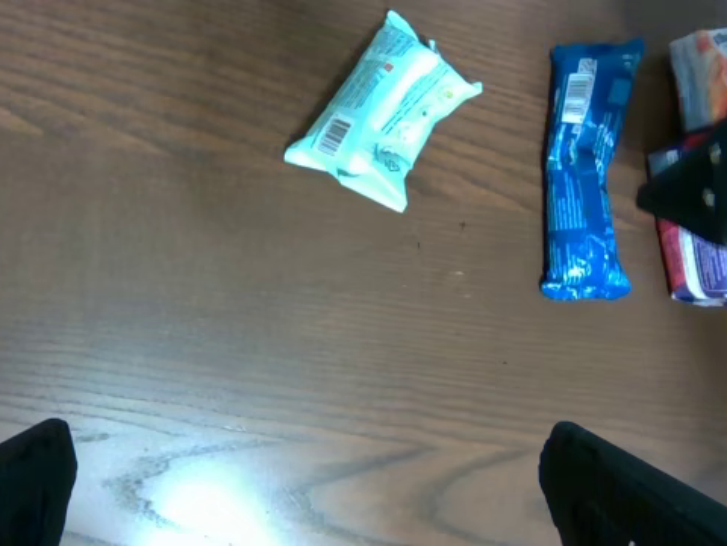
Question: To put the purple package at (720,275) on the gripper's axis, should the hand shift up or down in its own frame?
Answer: down

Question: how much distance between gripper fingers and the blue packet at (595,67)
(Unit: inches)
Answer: 15.1

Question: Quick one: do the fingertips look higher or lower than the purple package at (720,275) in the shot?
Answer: lower

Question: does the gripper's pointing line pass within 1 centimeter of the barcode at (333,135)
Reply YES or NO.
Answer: NO

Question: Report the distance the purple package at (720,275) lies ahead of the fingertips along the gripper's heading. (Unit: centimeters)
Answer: 24.9

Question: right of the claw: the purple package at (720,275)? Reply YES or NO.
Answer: YES

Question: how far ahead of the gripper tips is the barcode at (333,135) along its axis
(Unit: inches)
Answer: 9.7

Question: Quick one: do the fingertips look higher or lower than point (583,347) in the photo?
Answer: lower

